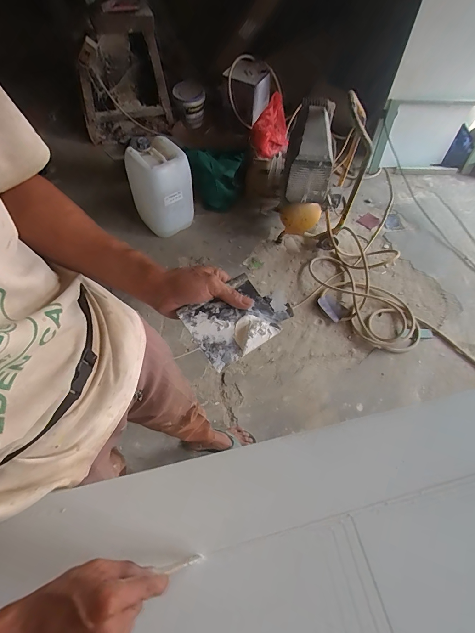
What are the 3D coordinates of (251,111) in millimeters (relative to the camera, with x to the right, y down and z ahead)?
(90, -1278, 2026)

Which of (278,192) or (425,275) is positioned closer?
(425,275)

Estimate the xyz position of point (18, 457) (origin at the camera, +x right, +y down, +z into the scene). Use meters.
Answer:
(-0.242, 0.156, 0.360)

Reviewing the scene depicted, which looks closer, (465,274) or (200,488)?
(200,488)

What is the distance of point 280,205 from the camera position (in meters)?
1.85

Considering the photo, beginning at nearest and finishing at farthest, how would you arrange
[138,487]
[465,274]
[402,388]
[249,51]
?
[138,487] < [402,388] < [465,274] < [249,51]

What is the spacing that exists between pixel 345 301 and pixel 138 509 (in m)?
1.33

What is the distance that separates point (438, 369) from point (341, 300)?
515 mm

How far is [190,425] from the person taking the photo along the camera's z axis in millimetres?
972

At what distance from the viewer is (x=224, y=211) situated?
5.781ft

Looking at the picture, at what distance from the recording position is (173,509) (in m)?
0.43

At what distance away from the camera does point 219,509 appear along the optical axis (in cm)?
43.2

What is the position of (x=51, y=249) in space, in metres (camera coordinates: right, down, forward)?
(-0.224, -0.081, 0.392)

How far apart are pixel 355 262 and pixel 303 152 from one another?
613 mm

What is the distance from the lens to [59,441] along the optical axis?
398mm

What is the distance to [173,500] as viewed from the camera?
17.16 inches

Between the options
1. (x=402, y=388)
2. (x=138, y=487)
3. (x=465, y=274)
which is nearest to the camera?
(x=138, y=487)

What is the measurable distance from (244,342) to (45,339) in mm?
228

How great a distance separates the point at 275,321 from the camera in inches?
18.14

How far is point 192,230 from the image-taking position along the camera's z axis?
71.34 inches

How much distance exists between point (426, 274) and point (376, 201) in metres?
0.52

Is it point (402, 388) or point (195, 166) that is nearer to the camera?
point (402, 388)

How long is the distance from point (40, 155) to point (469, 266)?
1.87 meters
